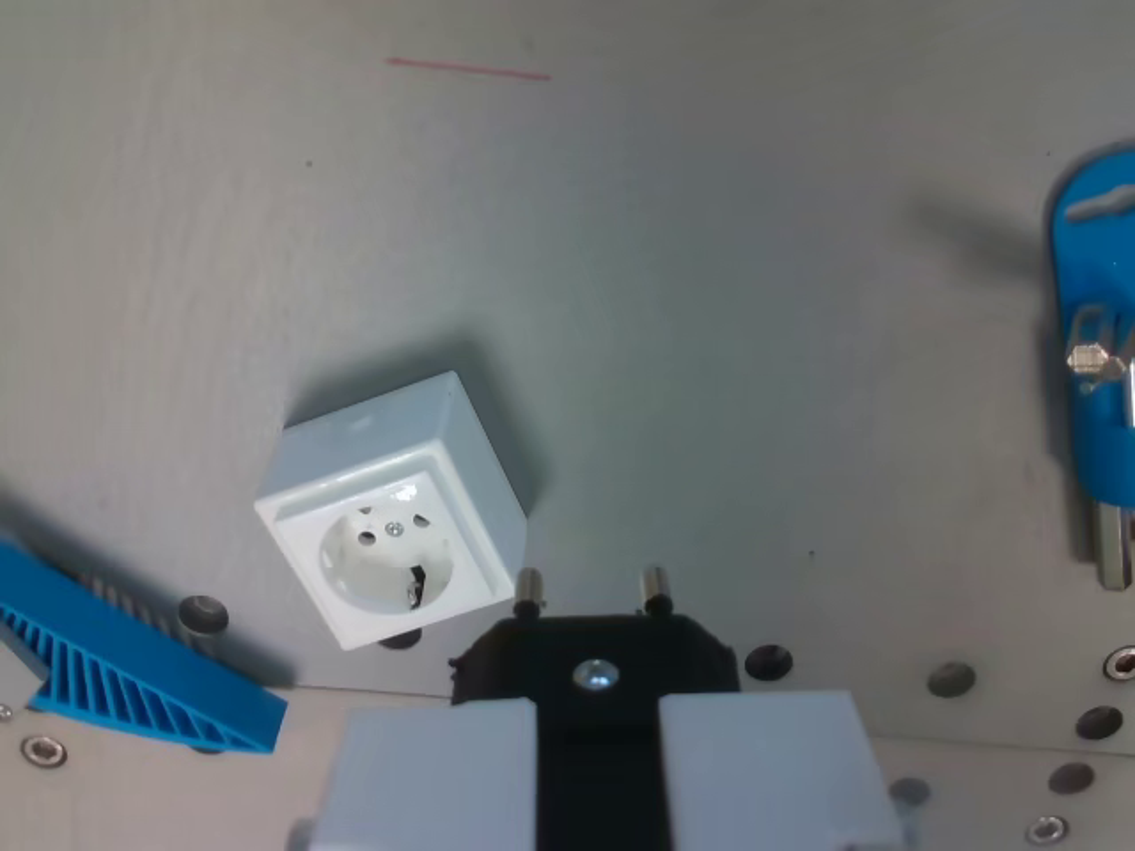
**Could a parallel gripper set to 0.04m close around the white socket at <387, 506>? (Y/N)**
N

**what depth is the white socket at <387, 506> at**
Approximately 324mm

